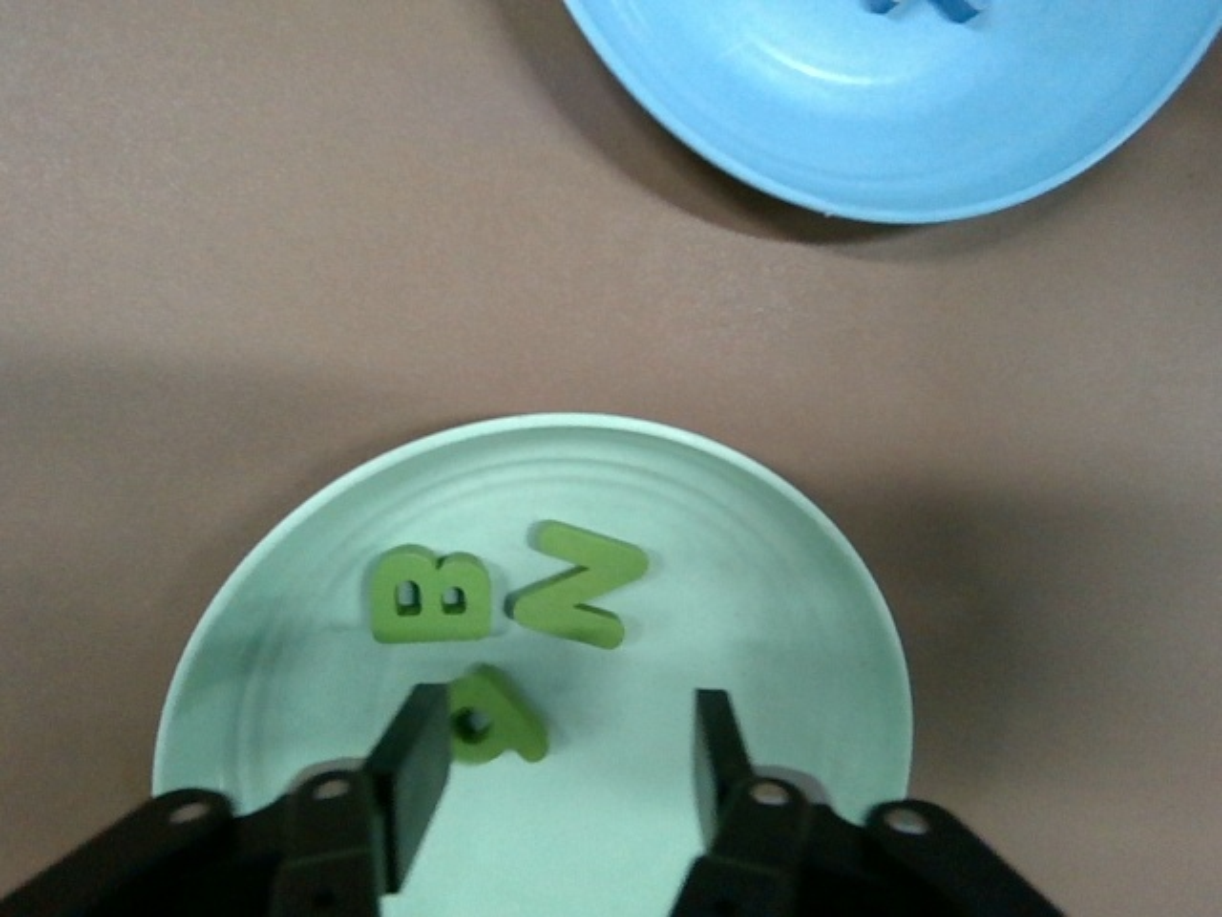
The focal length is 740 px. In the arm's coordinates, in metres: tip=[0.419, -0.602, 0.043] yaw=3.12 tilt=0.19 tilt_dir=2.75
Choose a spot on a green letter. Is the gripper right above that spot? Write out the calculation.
Green letter: pixel (548, 606)
Spot straight below the gripper: (553, 670)
Offset right in the picture ≈ -0.001 m
Offset up in the picture ≈ 0.022 m
Picture right, in the arm's axes = (cos(yaw), sin(yaw)) = (cos(3.12), sin(3.12)) = (-1.000, 0.022)
Picture up, in the arm's axes = (-sin(yaw), cos(yaw)) = (-0.022, -1.000)
Move = offset right * picture right + offset up * picture up = -0.001 * (-1.000, 0.022) + 0.022 * (-0.022, -1.000) = (0.001, -0.022) m
Target = tip + move = (0.419, -0.602) + (0.001, -0.022) = (0.420, -0.624) m
Distance to move = sqrt(0.001^2 + (-0.022)^2) = 0.022 m
Lined up (within 0.02 m)? 0.022 >= 0.02, so no
